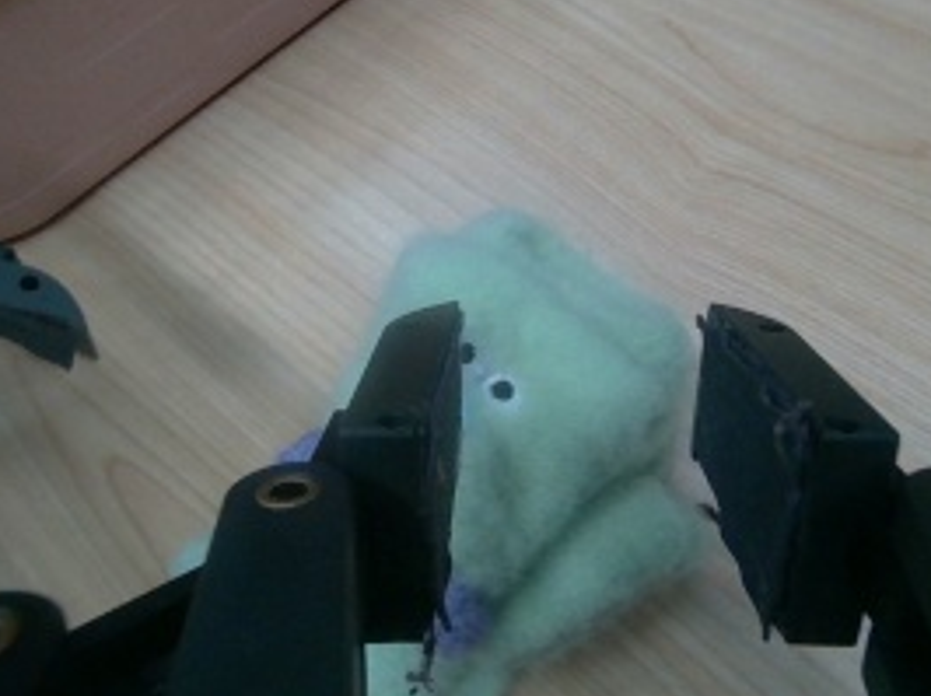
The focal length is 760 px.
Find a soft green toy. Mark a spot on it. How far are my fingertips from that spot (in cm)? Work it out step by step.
Where the fingertips would meet: pixel (566, 379), depth ≈ 11.2 cm
Soft green toy: pixel (575, 526), depth ≈ 14.4 cm
Forward = object depth - fingertip depth = 14.4 - 11.2 = 3.2 cm
Right of the fingertips ≈ 0.4 cm
Down from the fingertips ≈ 3.0 cm
Total distance = √(forward² + right² + down²) = √(3.2² + 0.4² + 3.0²) = 4.4 cm
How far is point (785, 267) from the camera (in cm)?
21.5
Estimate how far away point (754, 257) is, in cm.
21.7
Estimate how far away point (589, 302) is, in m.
0.16
